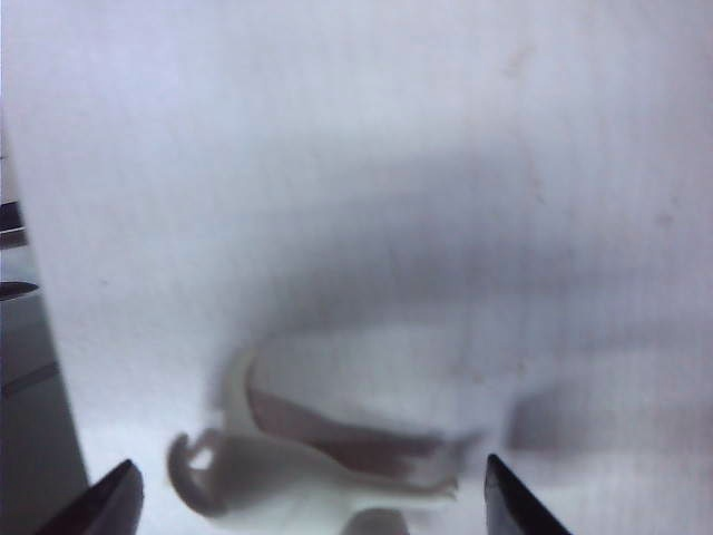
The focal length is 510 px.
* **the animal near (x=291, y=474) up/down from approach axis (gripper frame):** 0.9 centimetres down
